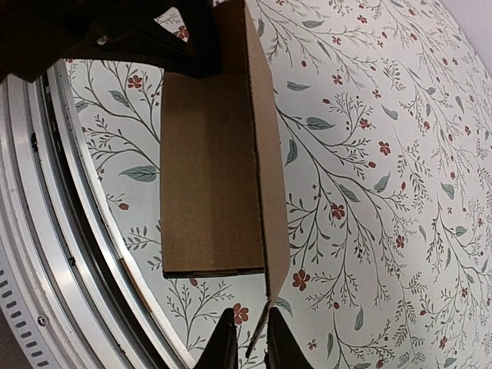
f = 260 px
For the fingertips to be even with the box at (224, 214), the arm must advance 0.03 m.
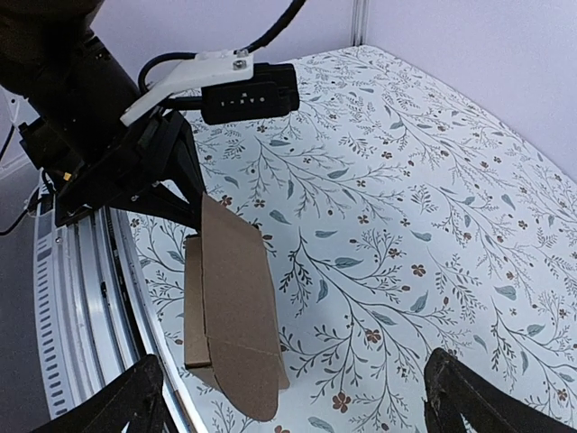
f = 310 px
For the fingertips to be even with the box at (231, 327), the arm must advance 0.06 m.
